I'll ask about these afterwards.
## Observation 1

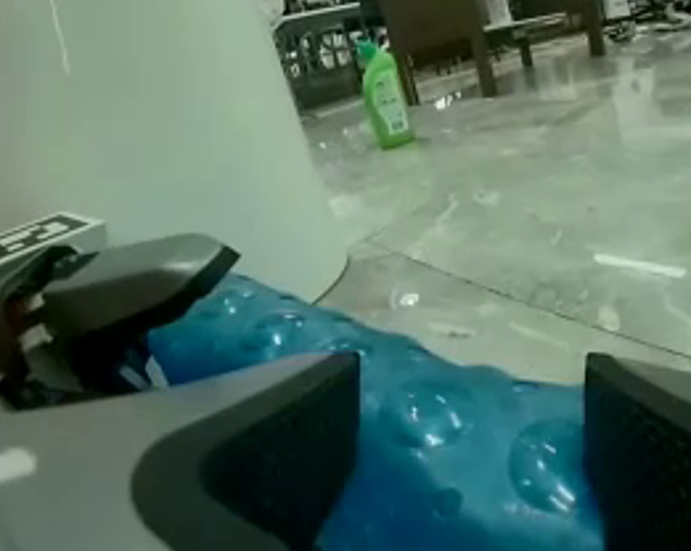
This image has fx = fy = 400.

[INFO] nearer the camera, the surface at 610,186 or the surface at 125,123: surface at 125,123
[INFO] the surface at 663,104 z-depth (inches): 19
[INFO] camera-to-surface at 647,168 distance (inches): 13
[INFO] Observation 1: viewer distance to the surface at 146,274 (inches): 5
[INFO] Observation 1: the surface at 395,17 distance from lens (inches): 48
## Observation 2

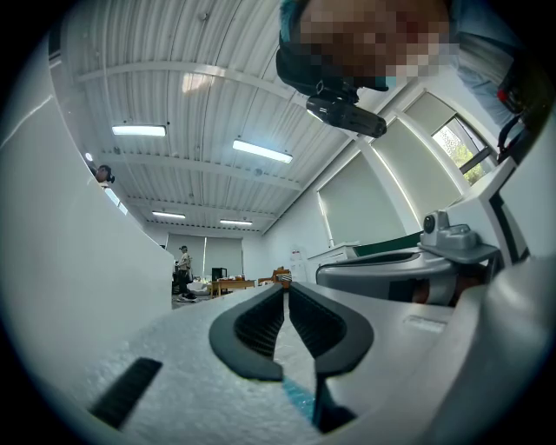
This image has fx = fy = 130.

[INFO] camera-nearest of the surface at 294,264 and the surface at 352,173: surface at 352,173
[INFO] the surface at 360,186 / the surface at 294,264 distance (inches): 98
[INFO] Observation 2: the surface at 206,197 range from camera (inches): 147
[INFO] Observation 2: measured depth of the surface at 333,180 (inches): 121
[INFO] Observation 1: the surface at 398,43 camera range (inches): 50
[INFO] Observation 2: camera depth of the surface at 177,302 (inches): 79
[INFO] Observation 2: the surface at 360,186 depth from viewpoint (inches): 96
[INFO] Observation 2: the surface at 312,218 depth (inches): 142
